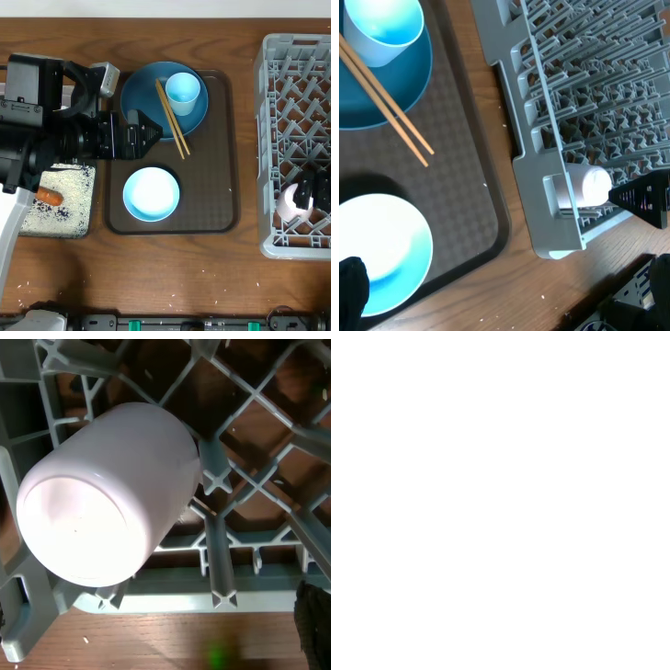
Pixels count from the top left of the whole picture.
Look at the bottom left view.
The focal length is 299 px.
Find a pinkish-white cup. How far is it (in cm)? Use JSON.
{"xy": [108, 490], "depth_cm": 10.1}
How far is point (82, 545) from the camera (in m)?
0.113
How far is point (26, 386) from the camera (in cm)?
17.6
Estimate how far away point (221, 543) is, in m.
0.164
